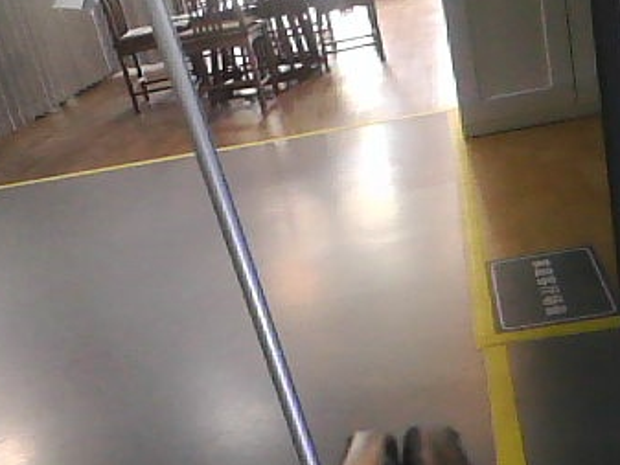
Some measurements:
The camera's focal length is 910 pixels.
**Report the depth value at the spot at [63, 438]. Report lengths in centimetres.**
Somewhere near 212.9 centimetres.

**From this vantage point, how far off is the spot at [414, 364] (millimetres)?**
Approximately 2040 millimetres.

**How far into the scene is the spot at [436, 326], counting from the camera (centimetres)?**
Depth: 219.7 centimetres.

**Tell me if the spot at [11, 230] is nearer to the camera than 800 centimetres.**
yes

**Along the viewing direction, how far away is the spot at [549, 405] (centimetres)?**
174.4 centimetres or so.

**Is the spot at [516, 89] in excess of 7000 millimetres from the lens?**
no

